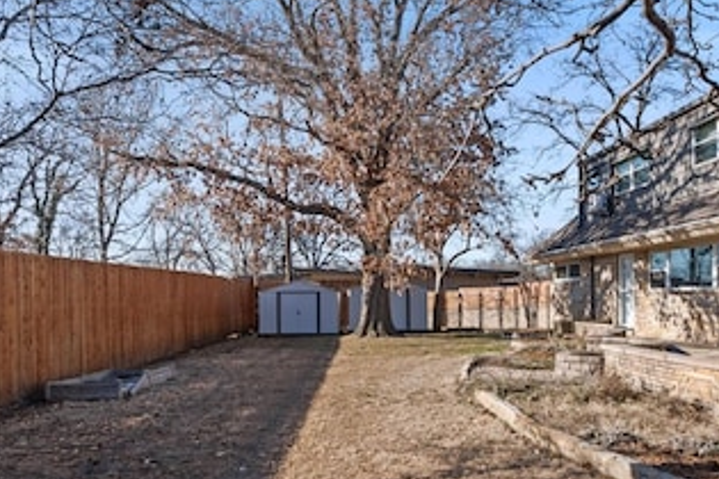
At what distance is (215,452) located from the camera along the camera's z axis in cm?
608

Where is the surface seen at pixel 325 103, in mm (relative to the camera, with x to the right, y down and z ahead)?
(-844, -3229, 17954)

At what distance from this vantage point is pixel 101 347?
11.3 meters

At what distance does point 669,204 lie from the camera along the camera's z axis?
14.2 meters

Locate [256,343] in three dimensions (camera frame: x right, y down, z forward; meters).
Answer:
(-2.88, 2.93, 20.00)

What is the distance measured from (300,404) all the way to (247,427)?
150 centimetres

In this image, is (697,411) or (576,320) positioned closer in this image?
(697,411)

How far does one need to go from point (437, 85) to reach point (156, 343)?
7.82 meters

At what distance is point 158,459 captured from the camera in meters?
5.82

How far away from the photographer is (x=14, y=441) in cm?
648

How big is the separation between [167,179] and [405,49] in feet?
22.3

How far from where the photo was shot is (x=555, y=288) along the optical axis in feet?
68.9

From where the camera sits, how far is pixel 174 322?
15.9 meters

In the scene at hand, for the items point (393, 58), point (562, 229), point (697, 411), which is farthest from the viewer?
point (562, 229)

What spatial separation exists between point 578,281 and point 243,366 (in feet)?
33.3

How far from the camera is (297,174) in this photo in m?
18.9

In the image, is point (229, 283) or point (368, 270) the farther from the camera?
point (229, 283)

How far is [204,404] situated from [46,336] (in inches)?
97.6

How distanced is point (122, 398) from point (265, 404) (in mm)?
1904

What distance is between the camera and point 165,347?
15030 millimetres

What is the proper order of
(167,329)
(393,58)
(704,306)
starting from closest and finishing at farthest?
(704,306) → (167,329) → (393,58)

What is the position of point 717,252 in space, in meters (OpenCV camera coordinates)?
(6.06, 0.25, 12.42)

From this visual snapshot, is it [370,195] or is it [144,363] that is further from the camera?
[370,195]
